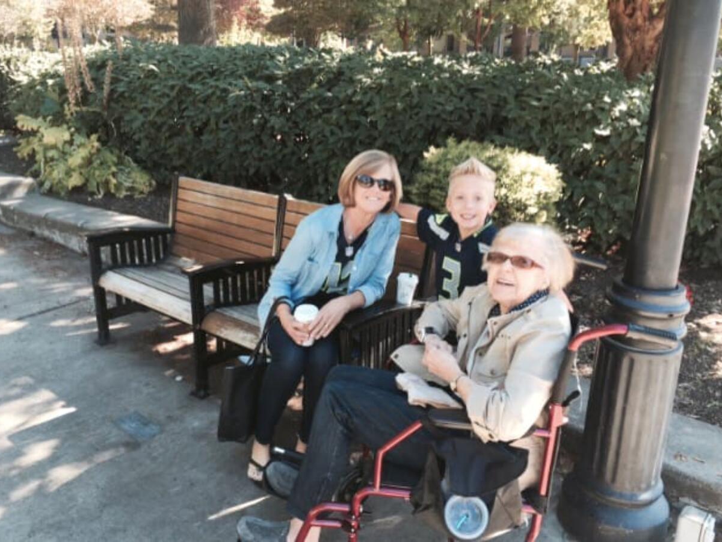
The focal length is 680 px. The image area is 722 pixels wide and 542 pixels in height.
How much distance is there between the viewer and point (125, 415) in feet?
12.1

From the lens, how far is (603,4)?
929 cm

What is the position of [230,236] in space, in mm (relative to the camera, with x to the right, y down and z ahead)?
(-848, -221, 4421)

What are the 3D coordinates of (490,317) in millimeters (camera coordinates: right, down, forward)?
(466, 165, 2436)

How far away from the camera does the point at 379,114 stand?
5558 millimetres

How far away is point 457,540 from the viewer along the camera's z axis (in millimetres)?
2136

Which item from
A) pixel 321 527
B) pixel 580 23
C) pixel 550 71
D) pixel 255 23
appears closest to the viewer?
pixel 321 527

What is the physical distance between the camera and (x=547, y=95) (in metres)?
4.95

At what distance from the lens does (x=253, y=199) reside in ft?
14.0

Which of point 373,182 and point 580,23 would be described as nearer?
point 373,182

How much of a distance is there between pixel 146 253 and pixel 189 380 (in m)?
1.03

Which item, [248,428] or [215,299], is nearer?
[248,428]

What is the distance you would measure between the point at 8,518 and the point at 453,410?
201 centimetres

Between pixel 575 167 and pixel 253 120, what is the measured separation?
305 cm

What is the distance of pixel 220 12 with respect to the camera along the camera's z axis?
874 inches

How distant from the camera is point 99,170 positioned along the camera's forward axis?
7858 mm

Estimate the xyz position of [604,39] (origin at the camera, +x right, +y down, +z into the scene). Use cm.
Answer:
(544, -517, 1514)

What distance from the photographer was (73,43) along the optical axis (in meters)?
7.97

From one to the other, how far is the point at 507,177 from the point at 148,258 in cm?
245

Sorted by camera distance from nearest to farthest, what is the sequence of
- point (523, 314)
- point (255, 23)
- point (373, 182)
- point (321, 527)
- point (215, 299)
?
1. point (523, 314)
2. point (321, 527)
3. point (373, 182)
4. point (215, 299)
5. point (255, 23)

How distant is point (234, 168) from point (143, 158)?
1596 millimetres

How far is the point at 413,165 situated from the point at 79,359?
297 centimetres

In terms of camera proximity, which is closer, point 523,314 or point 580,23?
point 523,314
